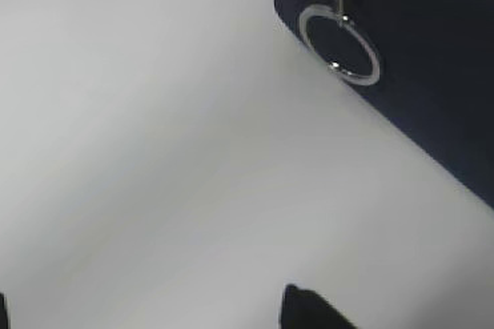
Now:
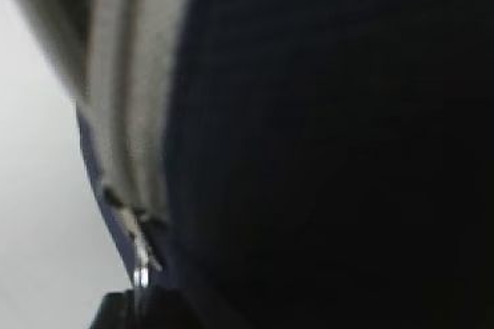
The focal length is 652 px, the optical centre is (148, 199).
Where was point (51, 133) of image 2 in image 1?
[234, 23]
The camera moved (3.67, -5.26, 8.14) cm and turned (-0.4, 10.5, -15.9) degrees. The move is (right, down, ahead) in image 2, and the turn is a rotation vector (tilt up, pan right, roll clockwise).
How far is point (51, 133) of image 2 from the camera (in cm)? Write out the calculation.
In image 1: (234, 23)
Lens distortion: small
Corrected for the turn = (234, 23) rotated by (0.4, -10.5, 15.9) degrees = (161, 34)
Disparity in x = 161 - 51 = 110 px
Pixels from centre = 161 - 148 = 13 px
Depth = (focal length · move right - pixels from centre · move ahead) / disparity = (652 · 3.67 - 13 · 8.14) / 110 = (2392.84 - 105.82) / 110 = 2287.02 / 110 = 20.8 cm
